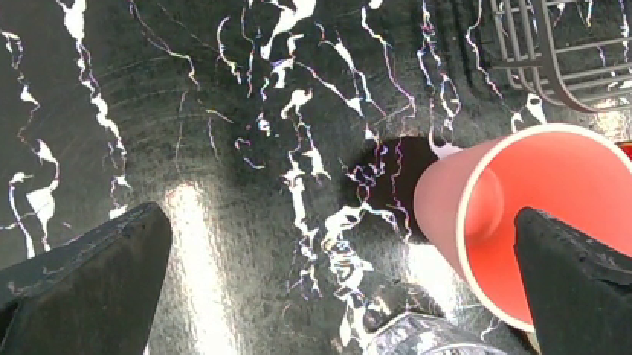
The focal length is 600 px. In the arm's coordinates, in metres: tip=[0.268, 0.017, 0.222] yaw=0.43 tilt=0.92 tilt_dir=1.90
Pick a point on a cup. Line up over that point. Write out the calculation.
Cup: pixel (568, 172)
Spot straight below the gripper: (300, 188)
Gap right in the image: about 0.124 m
Gap up in the image: about 0.012 m
Image right, in the arm's axes = (cos(yaw), sin(yaw)) = (cos(0.43), sin(0.43)) = (0.909, 0.417)
Image up, in the arm's axes = (-sin(yaw), cos(yaw)) = (-0.417, 0.909)
Move = gap right * image right + gap up * image up = 0.124 * (0.909, 0.417) + 0.012 * (-0.417, 0.909) = (0.108, 0.063) m
New position = tip + move = (0.268, 0.017) + (0.108, 0.063) = (0.376, 0.080) m
Distance to move = sqrt(0.108^2 + 0.063^2) = 0.125 m
Lined up to begin with (within 0.02 m)? 0.125 >= 0.02, so no
